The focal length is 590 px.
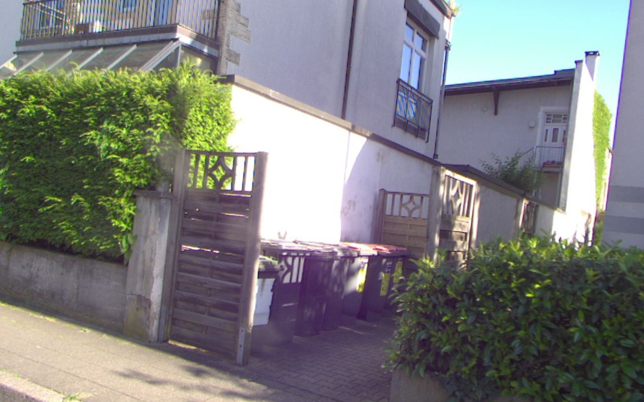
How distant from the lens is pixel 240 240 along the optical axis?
17.5 feet

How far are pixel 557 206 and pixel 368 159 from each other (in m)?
20.5

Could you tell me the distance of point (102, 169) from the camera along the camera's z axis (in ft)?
19.8

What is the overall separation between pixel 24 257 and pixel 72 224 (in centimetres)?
106

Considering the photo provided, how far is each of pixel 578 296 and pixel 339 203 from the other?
512 cm

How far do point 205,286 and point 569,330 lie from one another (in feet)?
10.2

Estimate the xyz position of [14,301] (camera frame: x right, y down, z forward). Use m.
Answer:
(-3.61, 1.13, 6.80)

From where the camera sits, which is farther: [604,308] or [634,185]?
[634,185]

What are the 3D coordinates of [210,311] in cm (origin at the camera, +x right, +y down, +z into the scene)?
(-105, 99, 545)

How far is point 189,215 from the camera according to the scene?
5.63 metres

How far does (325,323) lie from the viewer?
23.7 feet

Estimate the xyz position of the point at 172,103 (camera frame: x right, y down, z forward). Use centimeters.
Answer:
(-145, -90, 576)

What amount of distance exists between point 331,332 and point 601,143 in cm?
3172

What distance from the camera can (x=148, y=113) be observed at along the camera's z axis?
580cm

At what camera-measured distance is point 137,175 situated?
5.77 meters

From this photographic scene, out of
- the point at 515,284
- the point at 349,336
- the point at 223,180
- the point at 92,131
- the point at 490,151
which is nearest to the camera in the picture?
the point at 515,284

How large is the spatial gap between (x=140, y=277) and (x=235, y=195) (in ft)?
4.26

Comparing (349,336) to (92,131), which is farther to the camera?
(349,336)

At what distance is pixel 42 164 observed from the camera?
21.1ft

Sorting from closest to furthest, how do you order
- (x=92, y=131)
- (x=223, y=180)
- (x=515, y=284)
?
(x=515, y=284) < (x=223, y=180) < (x=92, y=131)

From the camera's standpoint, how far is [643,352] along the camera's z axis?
11.7 feet

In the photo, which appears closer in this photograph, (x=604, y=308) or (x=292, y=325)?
(x=604, y=308)

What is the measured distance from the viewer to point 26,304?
263 inches
